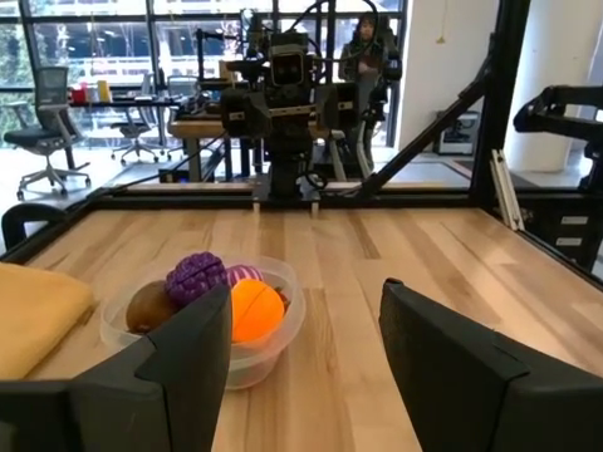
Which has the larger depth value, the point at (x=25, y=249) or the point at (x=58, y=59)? Looking at the point at (x=25, y=249) and the point at (x=58, y=59), the one further back is the point at (x=58, y=59).
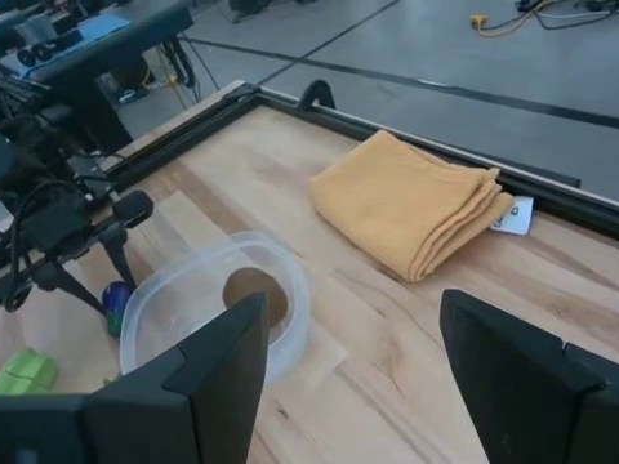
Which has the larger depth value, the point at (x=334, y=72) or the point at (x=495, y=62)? Looking at the point at (x=334, y=72) and the point at (x=495, y=62), the one further back is the point at (x=334, y=72).
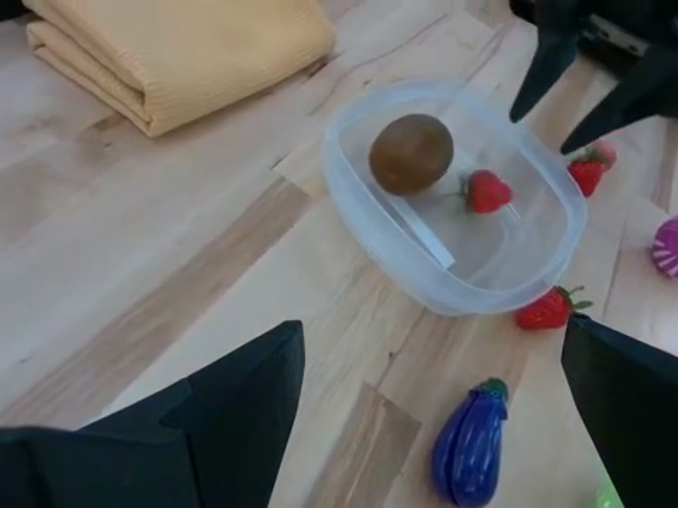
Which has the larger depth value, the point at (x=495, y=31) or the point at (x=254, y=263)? Looking at the point at (x=495, y=31) and the point at (x=254, y=263), the one further back is the point at (x=495, y=31).
